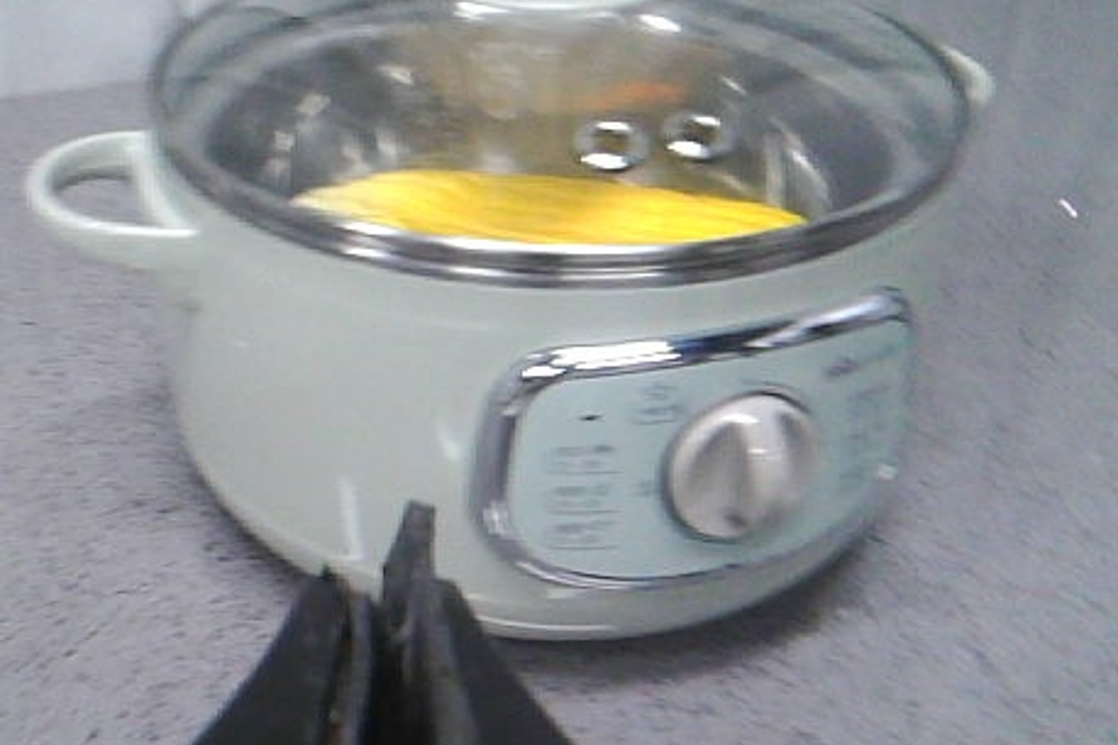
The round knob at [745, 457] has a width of 4 cm.
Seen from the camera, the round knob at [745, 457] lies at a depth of 28 cm.
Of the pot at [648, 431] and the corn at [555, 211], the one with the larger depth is the corn.
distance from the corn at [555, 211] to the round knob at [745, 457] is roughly 13 cm
